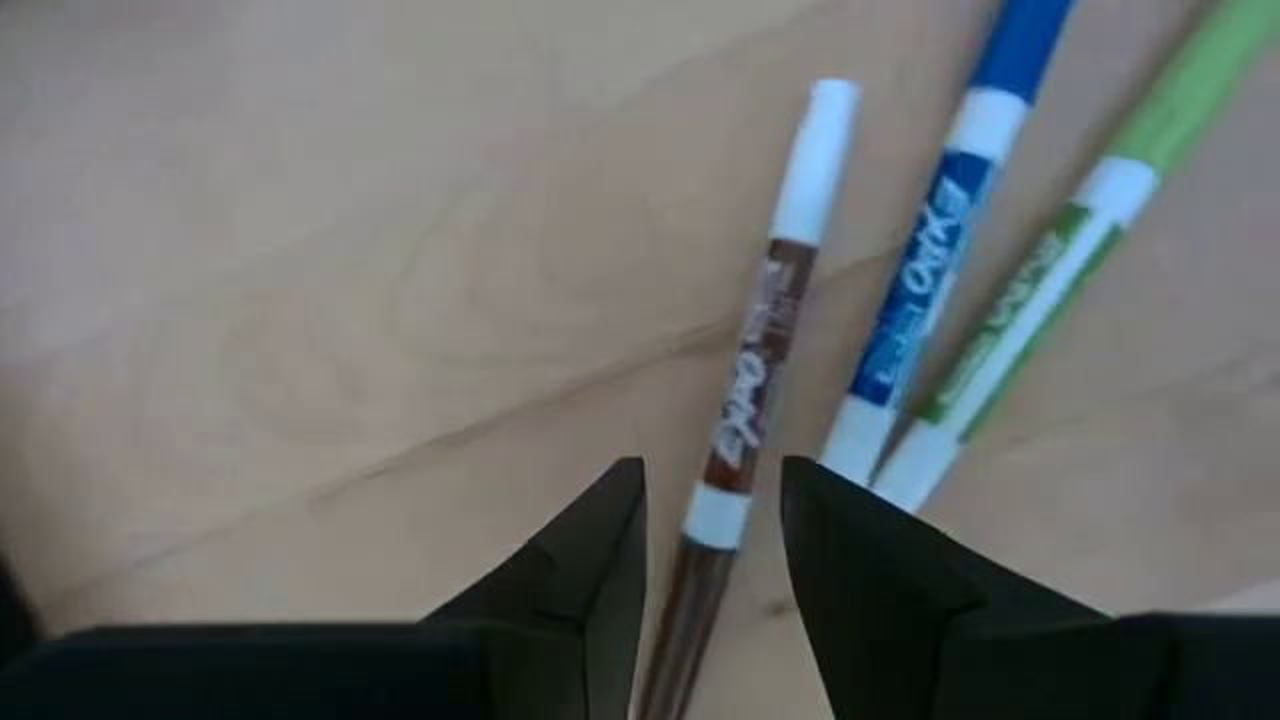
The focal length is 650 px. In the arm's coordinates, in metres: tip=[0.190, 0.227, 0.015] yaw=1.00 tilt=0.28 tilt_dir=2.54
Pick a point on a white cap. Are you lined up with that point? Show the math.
White cap: pixel (817, 165)
Where the gripper would land: (700, 467)
Offset right in the picture ≈ 0.019 m
Offset up in the picture ≈ 0.053 m
Picture right, in the arm's axes = (cos(yaw), sin(yaw)) = (cos(1.00), sin(1.00)) = (0.540, 0.841)
Picture up, in the arm's axes = (-sin(yaw), cos(yaw)) = (-0.841, 0.540)
Move = offset right · picture right + offset up · picture up = 0.019 · (0.540, 0.841) + 0.053 · (-0.841, 0.540) = (-0.034, 0.045) m
Target = tip + move = (0.190, 0.227) + (-0.034, 0.045) = (0.156, 0.272) m
Distance to move = √((-0.034)² + 0.045²) = 0.056 m
Lined up (within 0.02 m)? 0.056 ≥ 0.02, so no
